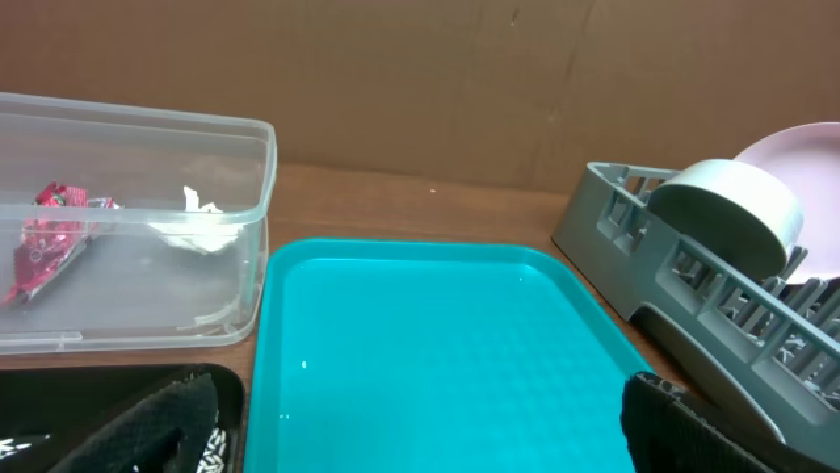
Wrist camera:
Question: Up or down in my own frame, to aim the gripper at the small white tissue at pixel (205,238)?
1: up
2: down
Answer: 2

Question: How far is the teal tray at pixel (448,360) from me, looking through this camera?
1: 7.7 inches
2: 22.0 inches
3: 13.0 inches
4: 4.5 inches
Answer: 3

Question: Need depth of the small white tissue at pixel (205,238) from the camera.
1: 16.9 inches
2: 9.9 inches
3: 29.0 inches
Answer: 2

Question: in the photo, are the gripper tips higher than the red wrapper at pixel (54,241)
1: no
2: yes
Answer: 1

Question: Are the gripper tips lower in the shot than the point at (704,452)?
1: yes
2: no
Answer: 2

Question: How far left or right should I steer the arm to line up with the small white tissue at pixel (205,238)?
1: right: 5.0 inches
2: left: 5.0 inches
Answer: 2

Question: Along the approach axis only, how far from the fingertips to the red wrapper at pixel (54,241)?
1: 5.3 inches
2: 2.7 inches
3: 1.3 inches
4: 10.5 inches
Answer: 1

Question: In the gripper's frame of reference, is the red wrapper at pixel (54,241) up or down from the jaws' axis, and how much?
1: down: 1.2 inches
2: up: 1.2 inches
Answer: 1

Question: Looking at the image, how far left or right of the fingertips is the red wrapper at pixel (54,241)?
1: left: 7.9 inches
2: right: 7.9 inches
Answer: 1

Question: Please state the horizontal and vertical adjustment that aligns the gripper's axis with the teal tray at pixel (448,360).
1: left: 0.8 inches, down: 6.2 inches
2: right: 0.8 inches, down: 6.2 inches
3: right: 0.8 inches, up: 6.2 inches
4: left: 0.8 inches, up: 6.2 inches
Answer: 2

